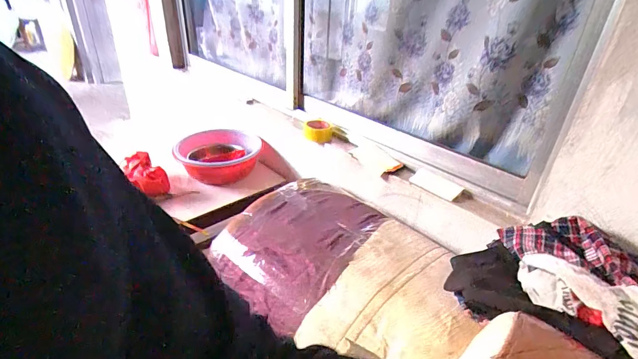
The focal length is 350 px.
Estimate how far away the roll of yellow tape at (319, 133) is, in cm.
131.0
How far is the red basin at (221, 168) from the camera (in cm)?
154.5
